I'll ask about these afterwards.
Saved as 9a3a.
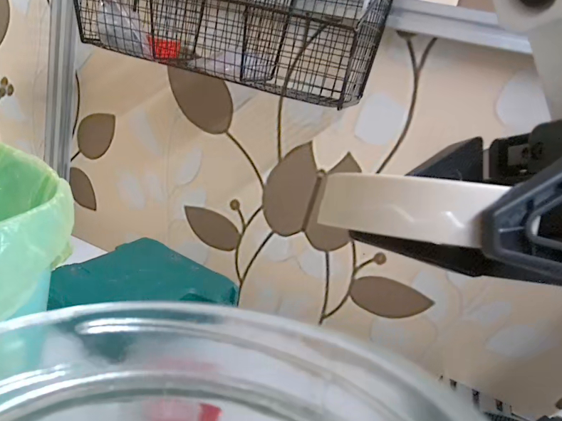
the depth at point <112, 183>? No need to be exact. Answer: 85 centimetres.
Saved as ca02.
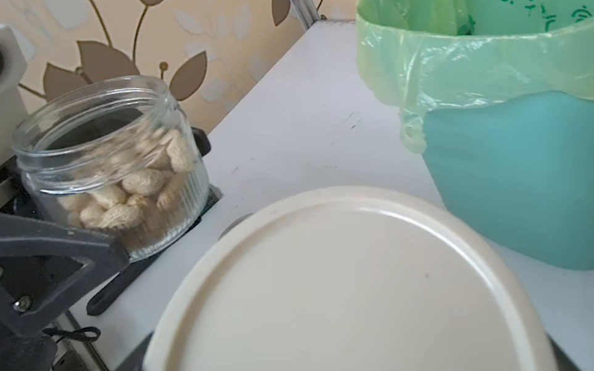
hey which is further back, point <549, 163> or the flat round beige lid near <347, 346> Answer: Point <549, 163>.
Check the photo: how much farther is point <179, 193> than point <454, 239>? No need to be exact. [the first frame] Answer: 61 centimetres.
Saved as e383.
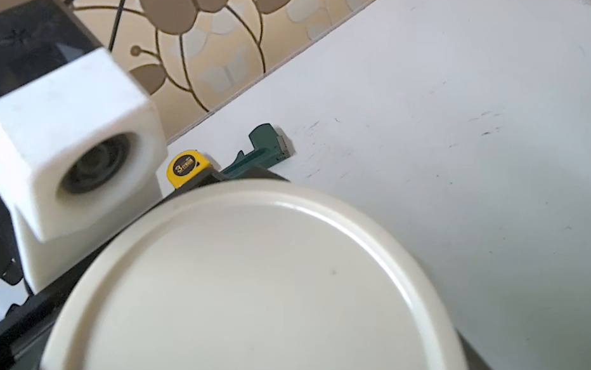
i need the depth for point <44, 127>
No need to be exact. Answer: 8 centimetres.
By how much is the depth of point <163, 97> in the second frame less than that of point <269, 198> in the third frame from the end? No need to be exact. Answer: 56 centimetres.
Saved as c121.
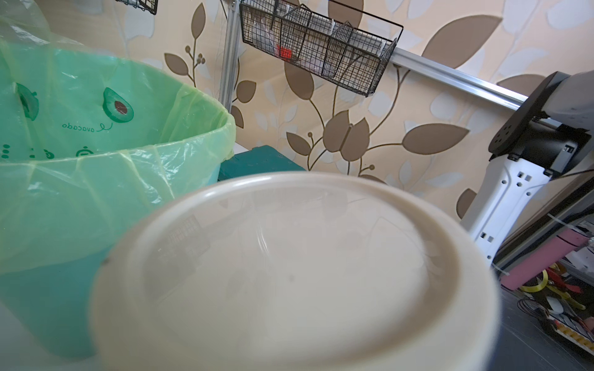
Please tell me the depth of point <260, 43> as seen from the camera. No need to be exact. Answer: 54 centimetres.
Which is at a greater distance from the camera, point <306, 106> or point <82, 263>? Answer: Point <306, 106>.
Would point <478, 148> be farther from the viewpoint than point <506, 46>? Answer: Yes.
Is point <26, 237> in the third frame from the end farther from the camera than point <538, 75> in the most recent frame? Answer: No.
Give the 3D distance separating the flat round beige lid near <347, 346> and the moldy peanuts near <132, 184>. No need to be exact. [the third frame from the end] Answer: 15 centimetres.
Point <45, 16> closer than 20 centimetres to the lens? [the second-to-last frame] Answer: Yes.
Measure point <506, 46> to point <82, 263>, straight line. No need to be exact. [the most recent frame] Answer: 78 centimetres.
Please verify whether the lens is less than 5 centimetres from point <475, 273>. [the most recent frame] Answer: No.
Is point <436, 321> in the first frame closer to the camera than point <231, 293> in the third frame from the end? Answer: No.
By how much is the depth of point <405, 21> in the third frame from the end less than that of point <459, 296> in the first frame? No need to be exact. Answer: 37 centimetres.
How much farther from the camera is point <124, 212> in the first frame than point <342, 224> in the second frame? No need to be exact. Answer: 75 centimetres.
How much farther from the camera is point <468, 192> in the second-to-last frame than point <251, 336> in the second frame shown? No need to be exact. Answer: 40 centimetres.
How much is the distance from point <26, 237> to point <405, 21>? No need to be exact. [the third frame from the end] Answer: 31 centimetres.
